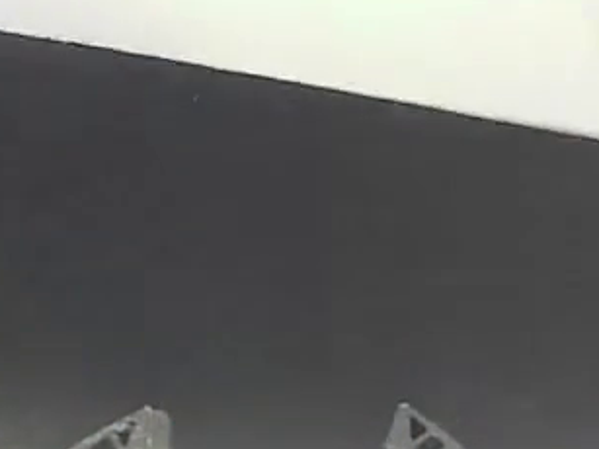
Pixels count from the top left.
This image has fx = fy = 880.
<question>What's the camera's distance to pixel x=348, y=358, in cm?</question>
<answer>22 centimeters</answer>
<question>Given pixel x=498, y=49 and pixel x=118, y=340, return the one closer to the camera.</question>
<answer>pixel x=118, y=340</answer>
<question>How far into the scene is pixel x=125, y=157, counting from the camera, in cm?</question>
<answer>25 centimeters</answer>
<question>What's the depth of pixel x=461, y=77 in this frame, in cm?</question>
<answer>27 centimeters</answer>
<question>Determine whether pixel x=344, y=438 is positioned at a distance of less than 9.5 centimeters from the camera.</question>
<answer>no</answer>
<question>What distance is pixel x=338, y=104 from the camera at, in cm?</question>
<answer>27 centimeters</answer>
